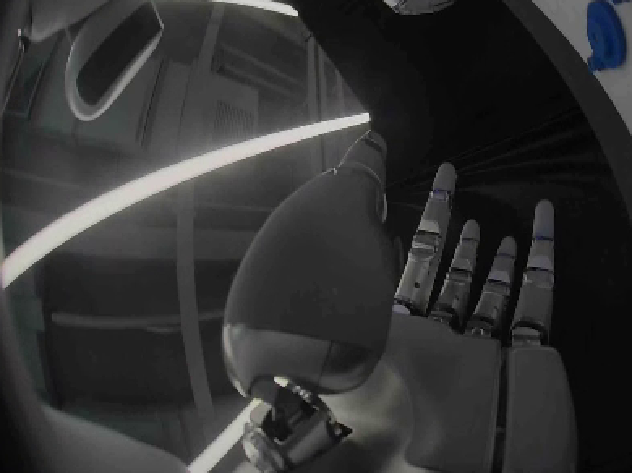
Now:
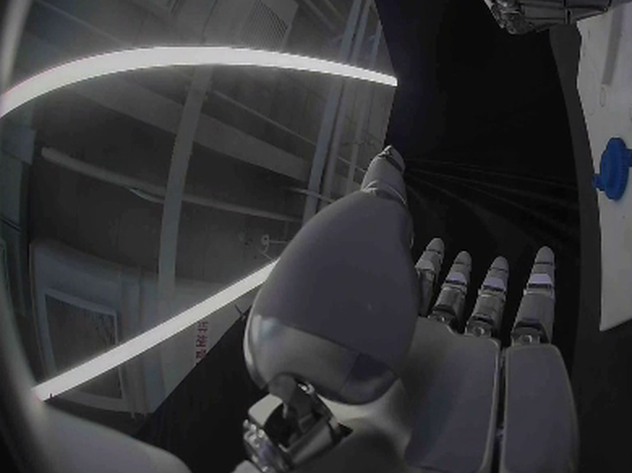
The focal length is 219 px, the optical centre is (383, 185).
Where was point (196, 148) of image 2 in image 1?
[199, 265]
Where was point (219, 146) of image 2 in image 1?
[221, 254]
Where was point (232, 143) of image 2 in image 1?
[233, 246]
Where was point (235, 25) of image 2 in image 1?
[205, 133]
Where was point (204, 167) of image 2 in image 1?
[213, 280]
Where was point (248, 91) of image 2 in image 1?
[234, 191]
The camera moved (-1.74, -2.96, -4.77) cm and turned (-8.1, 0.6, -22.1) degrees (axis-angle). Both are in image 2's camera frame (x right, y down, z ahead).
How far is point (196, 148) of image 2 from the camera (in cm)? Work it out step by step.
Same point in image 1: (199, 265)
Lens distortion: too large to triangulate
Depth ≈ 160.5 cm
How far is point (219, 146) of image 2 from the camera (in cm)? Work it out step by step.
Same point in image 1: (221, 254)
Lens distortion: too large to triangulate
Depth ≈ 179.3 cm
